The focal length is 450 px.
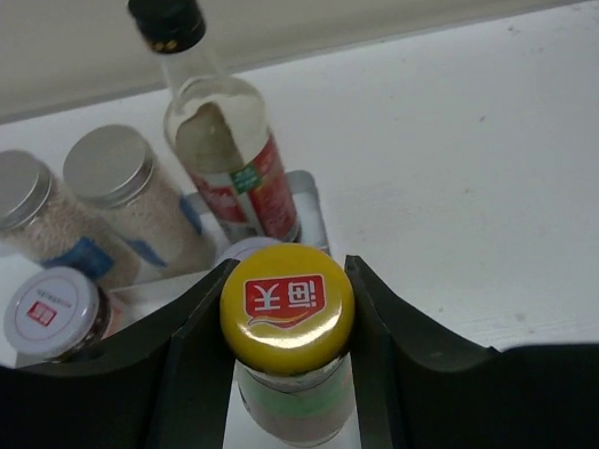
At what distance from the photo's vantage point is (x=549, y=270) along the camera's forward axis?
36.7cm

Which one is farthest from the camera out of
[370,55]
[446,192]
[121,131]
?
[370,55]

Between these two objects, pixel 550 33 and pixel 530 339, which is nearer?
pixel 530 339

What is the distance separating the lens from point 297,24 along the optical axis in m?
0.52

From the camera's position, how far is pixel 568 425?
0.096 feet

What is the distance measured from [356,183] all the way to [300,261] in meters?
0.33

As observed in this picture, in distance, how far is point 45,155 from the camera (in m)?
0.51

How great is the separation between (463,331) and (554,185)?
0.544 ft

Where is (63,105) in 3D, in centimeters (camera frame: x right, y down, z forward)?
(-29.2, -14.7, 55.4)

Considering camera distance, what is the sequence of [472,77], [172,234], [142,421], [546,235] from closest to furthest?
[142,421] → [172,234] → [546,235] → [472,77]

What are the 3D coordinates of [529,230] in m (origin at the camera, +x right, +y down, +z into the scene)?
(0.201, 0.005, 0.386)

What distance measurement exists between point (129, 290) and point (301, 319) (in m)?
0.31

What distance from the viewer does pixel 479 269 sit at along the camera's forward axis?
0.38 metres

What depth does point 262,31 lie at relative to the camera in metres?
0.53

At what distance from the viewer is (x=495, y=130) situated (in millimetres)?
439

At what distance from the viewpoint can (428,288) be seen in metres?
0.38

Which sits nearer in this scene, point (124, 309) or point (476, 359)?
point (476, 359)

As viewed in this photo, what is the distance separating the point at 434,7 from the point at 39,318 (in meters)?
0.51

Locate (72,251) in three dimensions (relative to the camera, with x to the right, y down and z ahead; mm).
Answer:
(-169, 20, 338)

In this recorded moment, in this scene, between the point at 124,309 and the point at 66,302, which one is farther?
the point at 124,309

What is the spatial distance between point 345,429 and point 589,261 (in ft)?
0.79

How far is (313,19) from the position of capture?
519 mm

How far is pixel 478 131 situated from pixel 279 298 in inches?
15.63
